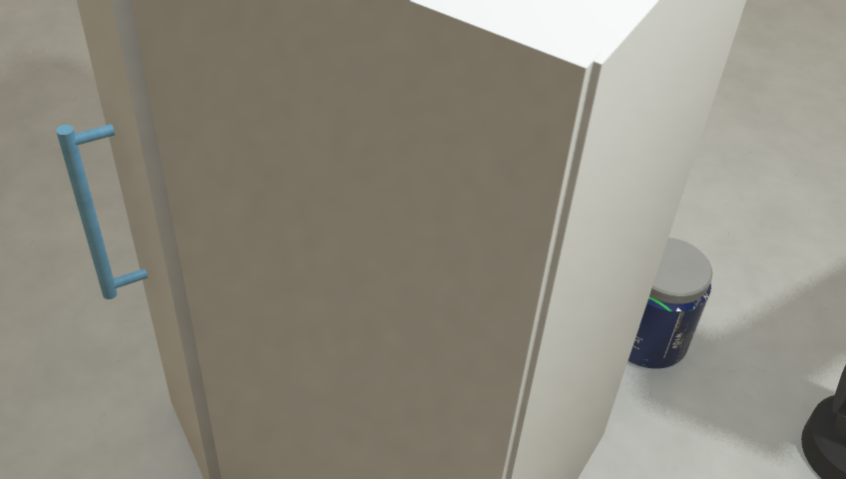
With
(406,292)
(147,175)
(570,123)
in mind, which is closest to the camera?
(570,123)

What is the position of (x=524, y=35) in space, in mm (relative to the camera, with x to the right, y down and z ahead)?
(39, -79, 369)

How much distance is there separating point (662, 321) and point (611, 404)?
0.11 m

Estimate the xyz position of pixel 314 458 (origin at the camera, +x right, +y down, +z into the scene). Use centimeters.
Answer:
(-7.7, 15.6, 68.4)

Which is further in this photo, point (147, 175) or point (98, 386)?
point (98, 386)

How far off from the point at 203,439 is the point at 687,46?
1.610ft

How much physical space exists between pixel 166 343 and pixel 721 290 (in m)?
0.61

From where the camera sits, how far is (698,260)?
92.6 centimetres

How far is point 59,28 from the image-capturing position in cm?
134.8

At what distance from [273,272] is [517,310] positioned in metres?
0.17

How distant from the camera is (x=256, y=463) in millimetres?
746

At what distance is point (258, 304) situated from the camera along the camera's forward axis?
1.955 ft

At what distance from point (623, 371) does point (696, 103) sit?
1.060 ft

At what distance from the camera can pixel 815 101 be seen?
4.314 ft

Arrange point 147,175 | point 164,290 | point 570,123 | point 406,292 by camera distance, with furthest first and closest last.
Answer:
point 164,290 > point 147,175 > point 406,292 > point 570,123

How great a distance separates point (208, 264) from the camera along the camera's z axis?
0.60 metres

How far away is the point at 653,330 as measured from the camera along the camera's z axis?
0.93 m

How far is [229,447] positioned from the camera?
757 mm

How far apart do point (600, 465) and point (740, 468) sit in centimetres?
13.3

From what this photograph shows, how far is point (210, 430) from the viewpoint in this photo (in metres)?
0.76

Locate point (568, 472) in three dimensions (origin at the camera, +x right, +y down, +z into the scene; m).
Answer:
(0.121, 0.194, 0.798)

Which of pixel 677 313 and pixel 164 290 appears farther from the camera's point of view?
pixel 677 313
